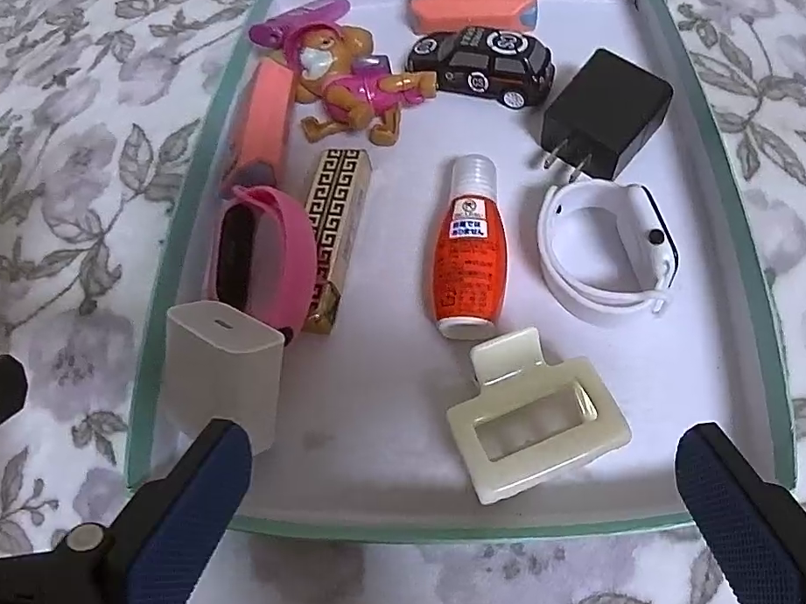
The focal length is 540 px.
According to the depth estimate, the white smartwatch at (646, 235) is 182 millimetres from the camera.
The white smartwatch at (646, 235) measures 48 millimetres across.
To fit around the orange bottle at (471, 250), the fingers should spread 27 millimetres.
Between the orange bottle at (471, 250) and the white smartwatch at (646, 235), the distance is 63 millimetres.
